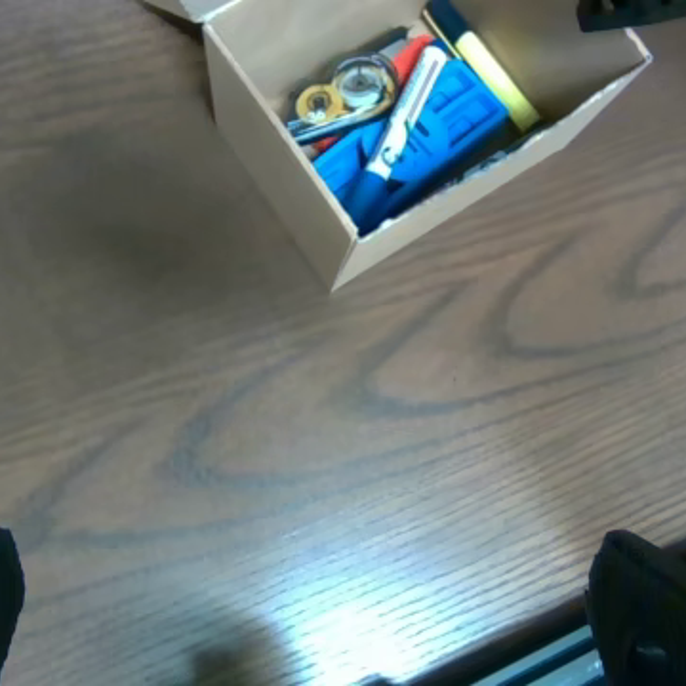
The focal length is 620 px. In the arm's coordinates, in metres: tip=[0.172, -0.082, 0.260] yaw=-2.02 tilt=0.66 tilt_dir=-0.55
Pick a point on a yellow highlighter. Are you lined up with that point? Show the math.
Yellow highlighter: pixel (521, 107)
Spot straight below the gripper: (261, 493)
Error right in the picture ~ 0.165 m
Error up in the picture ~ 0.247 m
Picture right, in the arm's axes = (cos(yaw), sin(yaw)) = (cos(-2.02), sin(-2.02)) = (-0.434, -0.901)
Picture up, in the arm's axes = (-sin(yaw), cos(yaw)) = (0.901, -0.434)
Move = error right * picture right + error up * picture up = 0.165 * (-0.434, -0.901) + 0.247 * (0.901, -0.434) = (0.151, -0.256) m
Goal = tip + move = (0.172, -0.082) + (0.151, -0.256) = (0.323, -0.338) m
Length of the move = sqrt(0.151**2 + (-0.256)**2) = 0.297 m
Lined up (within 0.02 m)? 0.297 >= 0.02, so no
